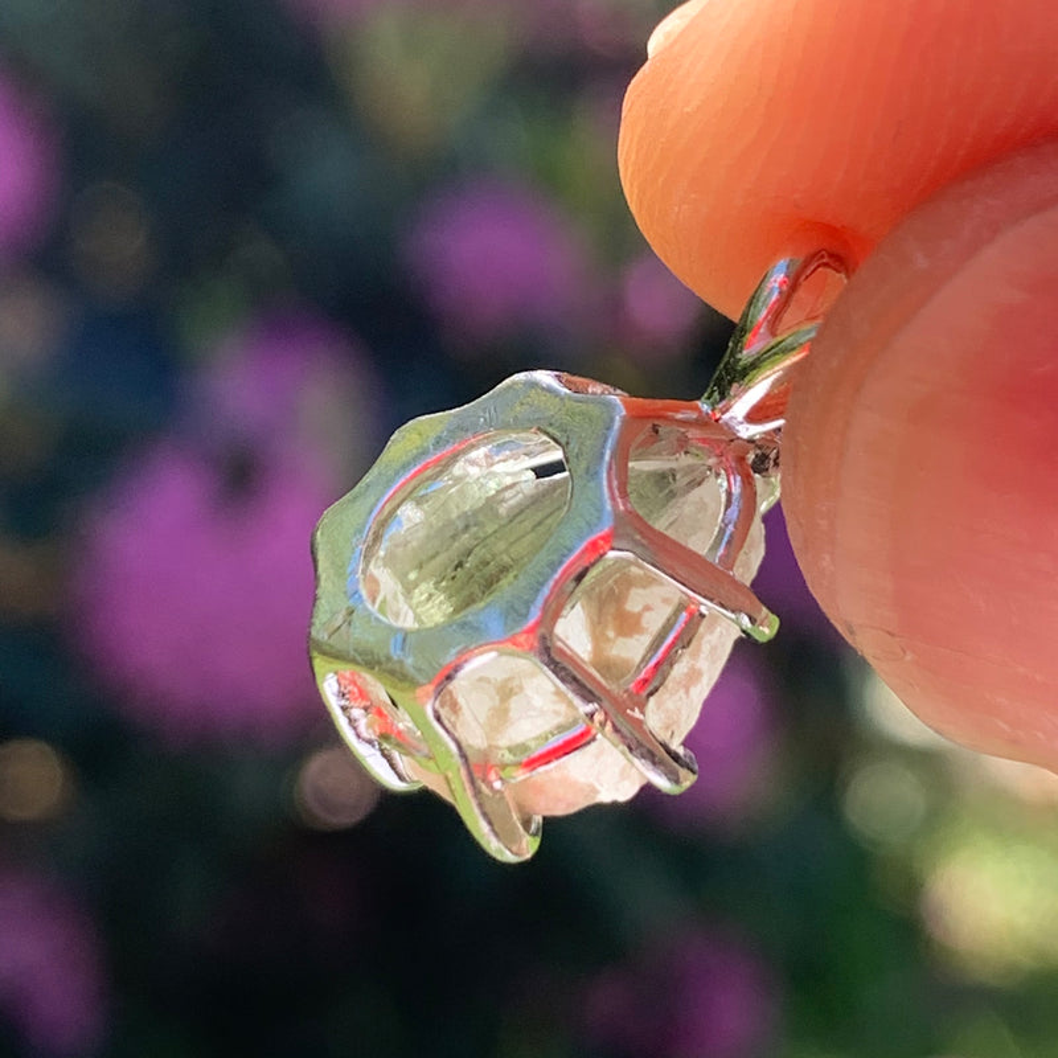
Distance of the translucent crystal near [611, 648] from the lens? ~2.1 in
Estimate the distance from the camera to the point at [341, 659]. ~1.9 in
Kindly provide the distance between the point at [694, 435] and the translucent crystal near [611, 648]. ~0.3 in
